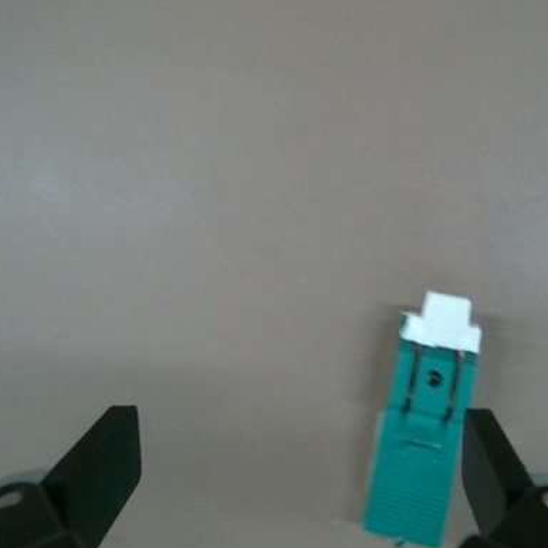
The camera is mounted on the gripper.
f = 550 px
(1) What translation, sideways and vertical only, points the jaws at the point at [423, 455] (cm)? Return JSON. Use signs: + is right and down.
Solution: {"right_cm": 5.8, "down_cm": 6.9}
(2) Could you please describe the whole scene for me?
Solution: A teal plastic part with a white piece at its top end lies on a plain greyish-brown surface, towards the lower right. Two black gripper fingers reach in from the bottom corners, and the right one is beside the teal part. The rest of the surface looks empty.
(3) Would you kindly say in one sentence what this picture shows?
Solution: The picture shows a teal and white plastic component lying on a plain greyish-brown surface, with two black gripper fingers at the bottom edge.
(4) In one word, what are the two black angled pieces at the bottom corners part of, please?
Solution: Gripper
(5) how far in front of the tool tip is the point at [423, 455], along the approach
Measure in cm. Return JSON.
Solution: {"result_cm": 12.5}
